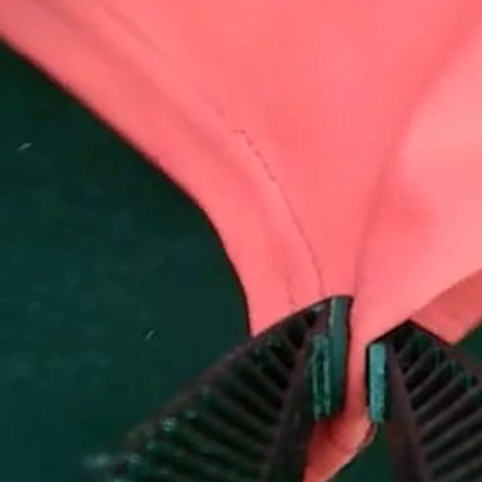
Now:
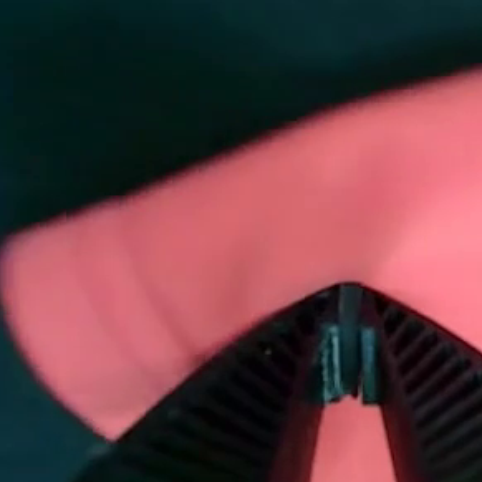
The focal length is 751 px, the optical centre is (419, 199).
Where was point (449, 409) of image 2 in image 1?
on the gripper
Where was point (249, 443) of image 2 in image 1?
on the gripper
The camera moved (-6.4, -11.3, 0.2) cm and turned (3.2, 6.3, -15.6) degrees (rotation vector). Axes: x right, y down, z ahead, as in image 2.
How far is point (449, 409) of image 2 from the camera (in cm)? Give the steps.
Same point in image 1: it moves with the camera, so can't triangulate
Estimated depth ≈ 9.8 cm
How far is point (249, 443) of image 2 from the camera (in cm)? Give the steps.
Same point in image 1: it moves with the camera, so can't triangulate
Estimated depth ≈ 9.2 cm
